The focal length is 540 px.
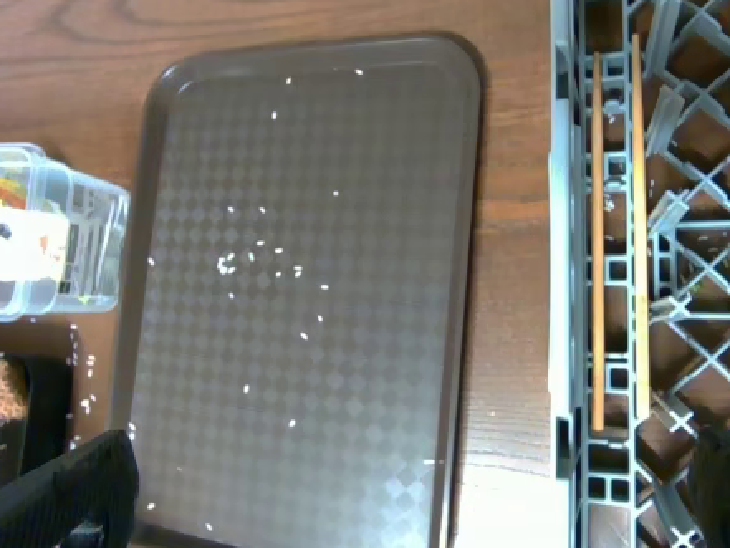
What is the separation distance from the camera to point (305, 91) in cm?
44.2

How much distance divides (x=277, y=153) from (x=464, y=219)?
168 mm

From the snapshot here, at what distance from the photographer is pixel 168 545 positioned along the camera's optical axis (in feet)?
1.47

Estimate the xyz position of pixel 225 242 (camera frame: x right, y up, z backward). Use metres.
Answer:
(-0.113, 0.026, -0.457)

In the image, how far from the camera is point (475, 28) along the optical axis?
1.287 ft

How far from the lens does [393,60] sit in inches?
16.26

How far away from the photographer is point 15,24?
1.953 ft

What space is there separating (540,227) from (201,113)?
1.010 ft

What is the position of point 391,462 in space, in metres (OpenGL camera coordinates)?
(0.019, -0.134, -0.382)

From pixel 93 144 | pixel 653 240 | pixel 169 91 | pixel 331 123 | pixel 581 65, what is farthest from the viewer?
pixel 93 144

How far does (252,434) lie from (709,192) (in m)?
0.36

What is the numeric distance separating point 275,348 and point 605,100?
29.8 cm

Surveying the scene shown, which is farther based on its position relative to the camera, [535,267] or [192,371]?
[192,371]

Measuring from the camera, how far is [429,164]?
393mm

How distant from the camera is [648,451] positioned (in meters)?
0.31

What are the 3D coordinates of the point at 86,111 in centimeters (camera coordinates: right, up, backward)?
(-26.5, 15.6, -54.2)

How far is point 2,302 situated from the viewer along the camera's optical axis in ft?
1.78

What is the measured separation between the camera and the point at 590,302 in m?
0.33

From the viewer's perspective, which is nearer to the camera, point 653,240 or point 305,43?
point 653,240

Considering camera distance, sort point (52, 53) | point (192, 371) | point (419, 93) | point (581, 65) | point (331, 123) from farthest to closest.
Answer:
point (52, 53), point (192, 371), point (331, 123), point (419, 93), point (581, 65)

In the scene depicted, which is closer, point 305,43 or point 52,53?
point 305,43

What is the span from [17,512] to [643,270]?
0.32 metres

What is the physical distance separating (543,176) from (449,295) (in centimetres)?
10.5
